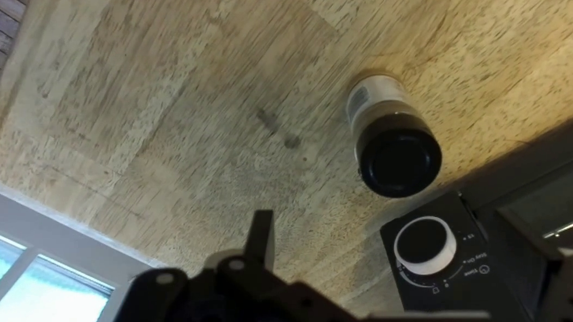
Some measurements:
What is the distance between the camera and the point at [443, 196] (meters)?
0.311
Give me the depth of the spice bottle near [392, 135]. In meters, please.
0.203
How far into the scene is the point at [38, 259], counting from the camera (meters)?
1.145
